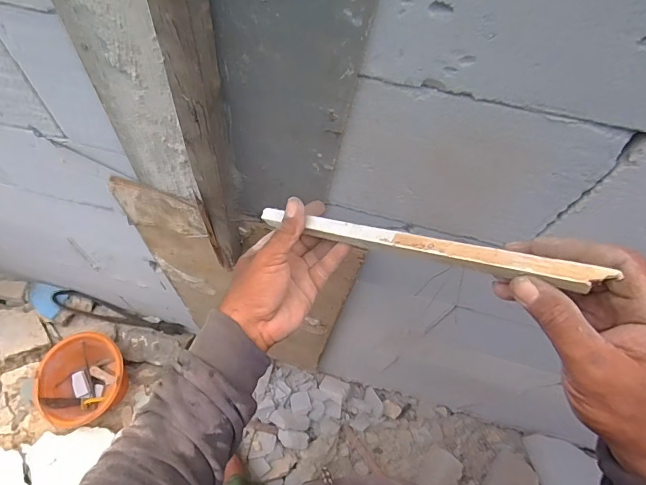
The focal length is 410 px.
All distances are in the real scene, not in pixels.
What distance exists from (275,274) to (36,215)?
742mm

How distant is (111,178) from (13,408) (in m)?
1.108

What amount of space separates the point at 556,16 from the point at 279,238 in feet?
0.872

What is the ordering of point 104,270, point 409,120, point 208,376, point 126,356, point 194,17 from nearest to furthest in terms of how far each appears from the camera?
1. point 194,17
2. point 208,376
3. point 409,120
4. point 104,270
5. point 126,356

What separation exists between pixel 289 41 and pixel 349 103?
0.248ft

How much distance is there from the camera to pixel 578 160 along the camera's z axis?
0.377 m

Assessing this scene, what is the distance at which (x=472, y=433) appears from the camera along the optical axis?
1442 millimetres

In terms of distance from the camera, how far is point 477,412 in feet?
4.737

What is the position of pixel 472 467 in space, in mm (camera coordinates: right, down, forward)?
(483, 734, 1403)

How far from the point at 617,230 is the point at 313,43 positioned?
356 mm

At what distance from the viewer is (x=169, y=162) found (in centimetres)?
51.8

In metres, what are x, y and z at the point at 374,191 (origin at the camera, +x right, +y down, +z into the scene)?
(0.057, -0.060, 0.486)

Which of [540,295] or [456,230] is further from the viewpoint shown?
[456,230]

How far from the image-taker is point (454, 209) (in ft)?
1.585

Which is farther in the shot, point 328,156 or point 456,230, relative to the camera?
point 456,230

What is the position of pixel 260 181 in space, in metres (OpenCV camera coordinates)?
(-0.079, -0.076, 0.503)

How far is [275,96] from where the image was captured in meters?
0.380

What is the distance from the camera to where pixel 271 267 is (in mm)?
388

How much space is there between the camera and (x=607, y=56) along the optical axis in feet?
0.960

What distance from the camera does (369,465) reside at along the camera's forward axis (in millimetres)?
1327

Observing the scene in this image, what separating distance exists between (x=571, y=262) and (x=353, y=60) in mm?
213

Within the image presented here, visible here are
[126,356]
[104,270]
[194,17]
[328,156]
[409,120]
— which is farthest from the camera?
[126,356]

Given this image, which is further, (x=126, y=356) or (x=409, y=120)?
(x=126, y=356)
